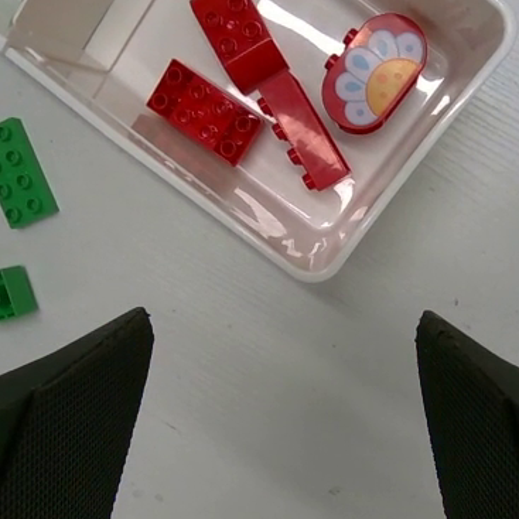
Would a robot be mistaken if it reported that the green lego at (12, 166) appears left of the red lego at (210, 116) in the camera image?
no
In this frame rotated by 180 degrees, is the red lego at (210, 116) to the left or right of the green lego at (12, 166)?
left
